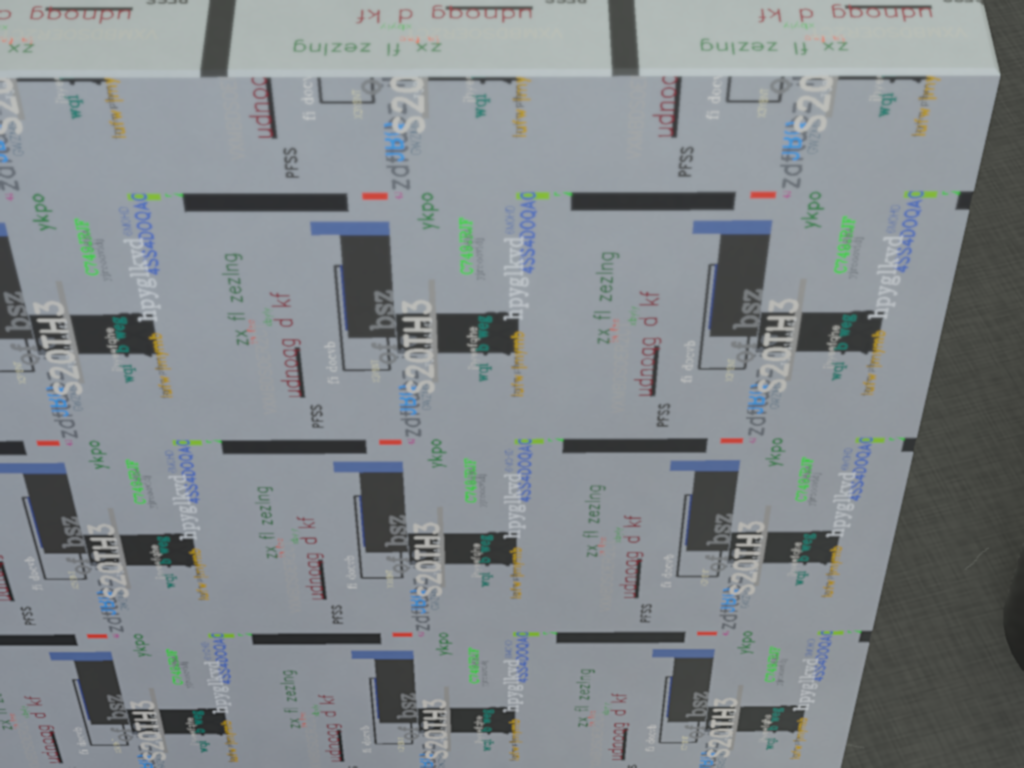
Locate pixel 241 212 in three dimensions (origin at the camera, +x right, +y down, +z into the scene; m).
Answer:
(-0.044, -0.028, 0.346)

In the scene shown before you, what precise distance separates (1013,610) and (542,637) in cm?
21.3

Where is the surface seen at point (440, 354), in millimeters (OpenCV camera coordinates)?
(-12, -5, 372)

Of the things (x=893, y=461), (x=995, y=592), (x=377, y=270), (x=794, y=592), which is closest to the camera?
(x=377, y=270)

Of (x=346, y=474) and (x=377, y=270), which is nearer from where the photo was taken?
(x=377, y=270)

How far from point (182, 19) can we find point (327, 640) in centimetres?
15.3

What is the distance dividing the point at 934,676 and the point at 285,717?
0.221 meters

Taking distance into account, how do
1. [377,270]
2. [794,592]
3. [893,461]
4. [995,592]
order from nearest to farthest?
[377,270], [893,461], [794,592], [995,592]

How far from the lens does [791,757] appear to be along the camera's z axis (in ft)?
1.558

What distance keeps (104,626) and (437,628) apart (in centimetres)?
6.7

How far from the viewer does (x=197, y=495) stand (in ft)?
1.318

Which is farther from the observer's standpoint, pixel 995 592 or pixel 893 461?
pixel 995 592

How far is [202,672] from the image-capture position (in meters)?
0.447

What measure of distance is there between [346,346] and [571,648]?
10.2cm

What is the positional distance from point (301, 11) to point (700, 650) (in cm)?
17.3

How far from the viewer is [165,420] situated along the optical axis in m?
0.385

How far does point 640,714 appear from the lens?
1.512 feet

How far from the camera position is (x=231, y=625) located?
434 mm

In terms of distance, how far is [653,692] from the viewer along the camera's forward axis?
17.89 inches

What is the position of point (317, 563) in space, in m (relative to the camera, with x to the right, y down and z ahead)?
(-0.038, 0.035, 0.418)

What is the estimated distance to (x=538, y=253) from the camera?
353mm

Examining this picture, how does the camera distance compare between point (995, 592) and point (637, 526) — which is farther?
point (995, 592)

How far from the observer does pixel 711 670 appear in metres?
0.448
